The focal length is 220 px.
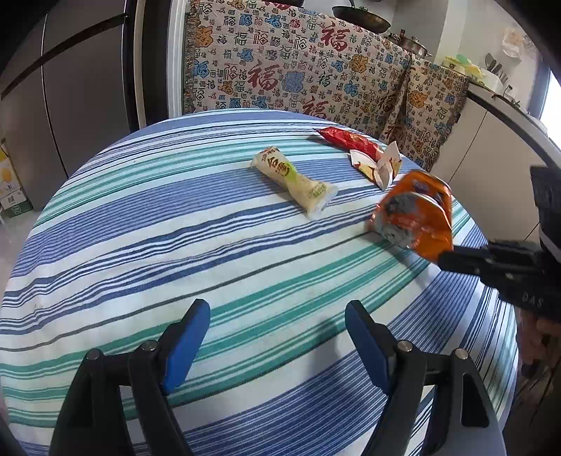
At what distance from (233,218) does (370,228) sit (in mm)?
132

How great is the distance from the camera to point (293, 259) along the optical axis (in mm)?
162

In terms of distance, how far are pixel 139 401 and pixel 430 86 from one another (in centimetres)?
117.4

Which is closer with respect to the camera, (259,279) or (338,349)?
(338,349)

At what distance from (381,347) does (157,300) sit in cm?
13.0

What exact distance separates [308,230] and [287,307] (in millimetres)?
73

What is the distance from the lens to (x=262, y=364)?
0.361 ft

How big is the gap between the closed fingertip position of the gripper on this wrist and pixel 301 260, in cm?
4.3

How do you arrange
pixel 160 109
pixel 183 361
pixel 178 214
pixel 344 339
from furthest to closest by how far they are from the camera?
pixel 160 109 > pixel 178 214 > pixel 344 339 > pixel 183 361

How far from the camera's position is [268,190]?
21.1cm

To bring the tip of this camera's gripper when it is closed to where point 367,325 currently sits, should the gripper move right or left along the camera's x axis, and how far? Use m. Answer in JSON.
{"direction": "right", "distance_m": 0.043}

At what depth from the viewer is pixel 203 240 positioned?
160 millimetres

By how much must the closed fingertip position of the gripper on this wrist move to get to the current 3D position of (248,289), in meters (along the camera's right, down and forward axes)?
(-0.018, -0.002, 0.010)

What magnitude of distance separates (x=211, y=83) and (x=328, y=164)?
2.285ft

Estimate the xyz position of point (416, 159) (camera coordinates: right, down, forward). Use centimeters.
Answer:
(65.6, -38.0, 80.0)

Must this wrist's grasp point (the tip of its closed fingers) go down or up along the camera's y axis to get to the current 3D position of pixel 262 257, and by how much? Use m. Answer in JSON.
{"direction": "up", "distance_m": 0.022}

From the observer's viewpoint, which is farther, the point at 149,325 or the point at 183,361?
the point at 149,325

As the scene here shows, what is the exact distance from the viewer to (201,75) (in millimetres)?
600

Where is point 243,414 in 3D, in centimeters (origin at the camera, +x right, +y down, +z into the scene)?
(-1.8, 9.5, 8.8)

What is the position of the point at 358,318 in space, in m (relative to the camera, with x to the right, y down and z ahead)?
(0.041, 0.039, 0.097)

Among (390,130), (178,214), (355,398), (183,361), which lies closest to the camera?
(183,361)

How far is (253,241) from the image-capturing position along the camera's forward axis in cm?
16.6

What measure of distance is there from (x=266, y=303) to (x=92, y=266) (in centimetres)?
14.0

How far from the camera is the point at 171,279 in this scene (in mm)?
134

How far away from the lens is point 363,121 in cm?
88.7

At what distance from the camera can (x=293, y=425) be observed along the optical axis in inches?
3.45

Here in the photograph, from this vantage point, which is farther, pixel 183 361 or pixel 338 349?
pixel 338 349
